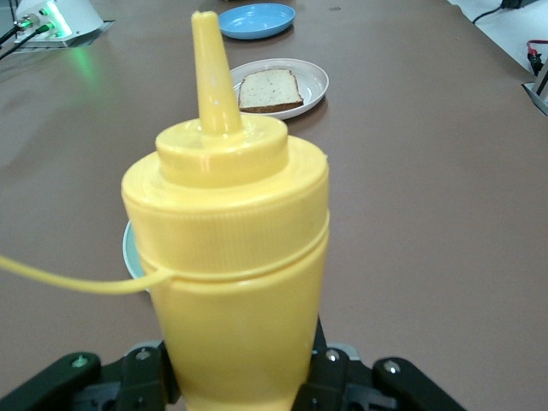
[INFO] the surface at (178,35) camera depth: 84.0 centimetres
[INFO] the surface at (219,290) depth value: 8.0 centimetres
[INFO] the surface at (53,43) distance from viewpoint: 86.2 centimetres
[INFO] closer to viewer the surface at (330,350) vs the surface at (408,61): the surface at (330,350)
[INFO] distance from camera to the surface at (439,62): 61.7 centimetres
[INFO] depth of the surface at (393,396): 9.7 centimetres
